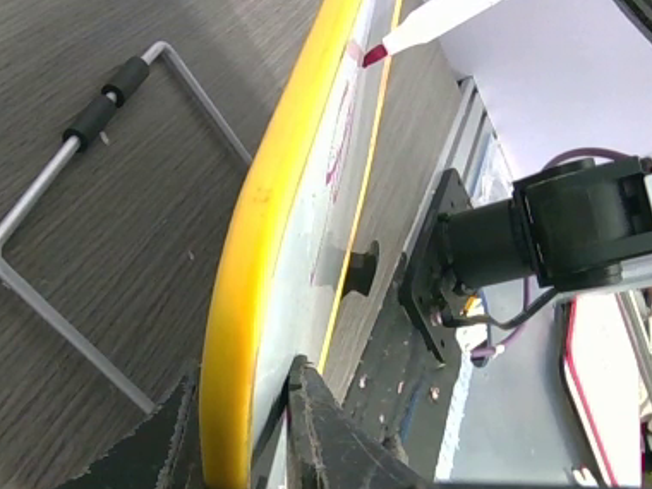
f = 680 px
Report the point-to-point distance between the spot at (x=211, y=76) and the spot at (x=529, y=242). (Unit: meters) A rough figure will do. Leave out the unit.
0.27
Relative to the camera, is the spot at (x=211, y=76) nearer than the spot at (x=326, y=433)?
No
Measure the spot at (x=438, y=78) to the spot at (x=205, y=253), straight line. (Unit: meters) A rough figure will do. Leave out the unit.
0.45
